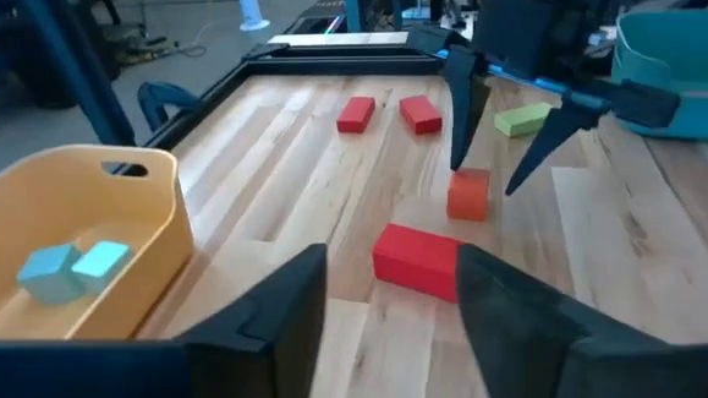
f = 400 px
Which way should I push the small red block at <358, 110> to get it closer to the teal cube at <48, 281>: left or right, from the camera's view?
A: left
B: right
A: left

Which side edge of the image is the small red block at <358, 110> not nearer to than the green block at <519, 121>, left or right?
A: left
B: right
B: right

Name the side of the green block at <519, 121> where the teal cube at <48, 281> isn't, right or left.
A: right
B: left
A: right

